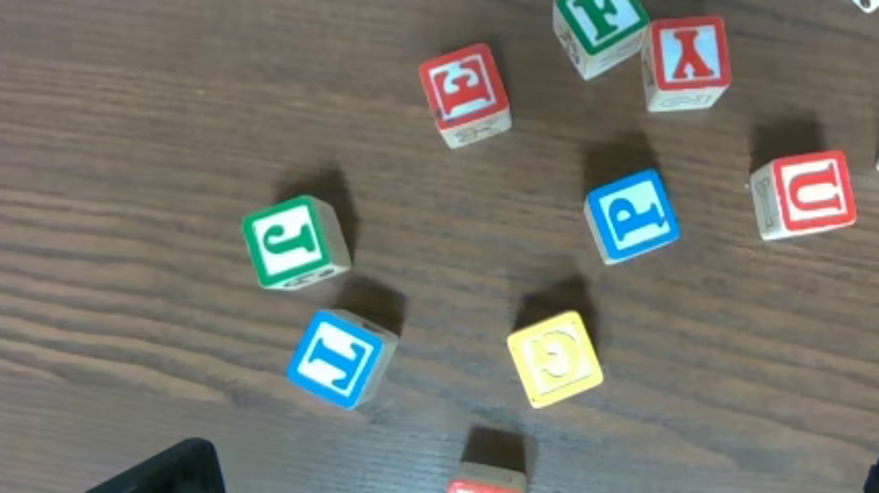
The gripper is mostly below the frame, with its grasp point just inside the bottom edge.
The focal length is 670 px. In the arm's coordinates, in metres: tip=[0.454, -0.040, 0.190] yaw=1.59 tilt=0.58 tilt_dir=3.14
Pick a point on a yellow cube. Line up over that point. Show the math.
Yellow cube: at (549, 345)
Where the gripper would land: (529, 380)
Gap right in the image ≈ 0.008 m
Gap up in the image ≈ 0.014 m
Image right, in the arm's axes = (cos(yaw), sin(yaw)) = (cos(1.59), sin(1.59)) = (-0.019, 1.000)
Image up, in the arm's axes = (-sin(yaw), cos(yaw)) = (-1.000, -0.019)
Move = gap right × image right + gap up × image up = 0.008 × (-0.019, 1.000) + 0.014 × (-1.000, -0.019) = (-0.014, 0.008) m
Goal = tip + move = (0.454, -0.040) + (-0.014, 0.008) = (0.440, -0.032) m
Length of the move = √((-0.014)² + 0.008²) = 0.016 m
Already lined up (within 0.02 m)? 0.016 < 0.02, so yes
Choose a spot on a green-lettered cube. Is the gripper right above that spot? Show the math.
Green-lettered cube: at (294, 229)
Where the gripper would land: (529, 380)
Gap right in the image ≈ -0.094 m
Gap up in the image ≈ 0.058 m
Image right, in the arm's axes = (cos(yaw), sin(yaw)) = (cos(1.59), sin(1.59)) = (-0.019, 1.000)
Image up, in the arm's axes = (-sin(yaw), cos(yaw)) = (-1.000, -0.019)
Move = gap right × image right + gap up × image up = -0.094 × (-0.019, 1.000) + 0.058 × (-1.000, -0.019) = (-0.056, -0.095) m
Goal = tip + move = (0.454, -0.040) + (-0.056, -0.095) = (0.398, -0.135) m
Length of the move = √((-0.056)² + (-0.095)²) = 0.110 m
Lined up (within 0.02 m)? 0.110 ≥ 0.02, so no
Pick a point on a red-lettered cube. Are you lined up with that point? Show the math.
Red-lettered cube: at (459, 77)
Where the gripper would land: (529, 380)
Gap right in the image ≈ -0.030 m
Gap up in the image ≈ 0.121 m
Image right, in the arm's axes = (cos(yaw), sin(yaw)) = (cos(1.59), sin(1.59)) = (-0.019, 1.000)
Image up, in the arm's axes = (-sin(yaw), cos(yaw)) = (-1.000, -0.019)
Move = gap right × image right + gap up × image up = -0.030 × (-0.019, 1.000) + 0.121 × (-1.000, -0.019) = (-0.120, -0.032) m
Goal = tip + move = (0.454, -0.040) + (-0.120, -0.032) = (0.334, -0.072) m
Length of the move = √((-0.120)² + (-0.032)²) = 0.124 m
Lined up (within 0.02 m)? 0.124 ≥ 0.02, so no
